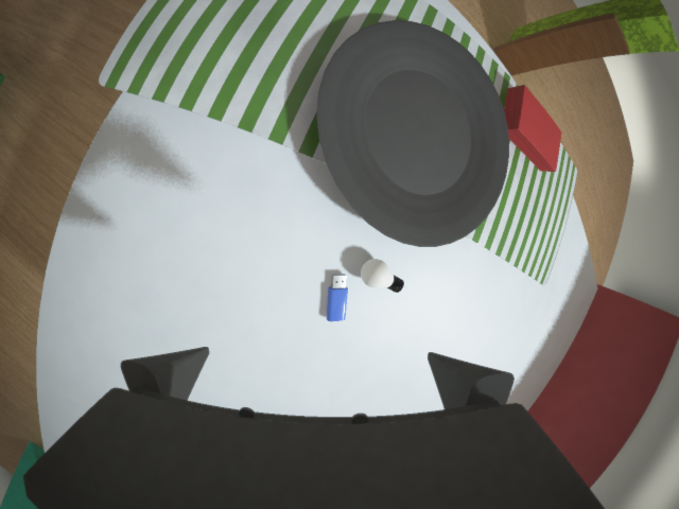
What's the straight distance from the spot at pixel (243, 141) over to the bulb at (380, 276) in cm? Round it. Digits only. 15
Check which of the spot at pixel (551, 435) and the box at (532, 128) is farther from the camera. spot at pixel (551, 435)
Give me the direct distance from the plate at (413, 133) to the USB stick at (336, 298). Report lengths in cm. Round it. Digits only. 16
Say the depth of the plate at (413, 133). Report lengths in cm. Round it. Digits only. 22
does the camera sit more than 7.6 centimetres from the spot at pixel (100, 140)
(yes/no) Yes
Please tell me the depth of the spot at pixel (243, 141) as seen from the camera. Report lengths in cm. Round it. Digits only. 18
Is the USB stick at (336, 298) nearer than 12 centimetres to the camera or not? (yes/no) No
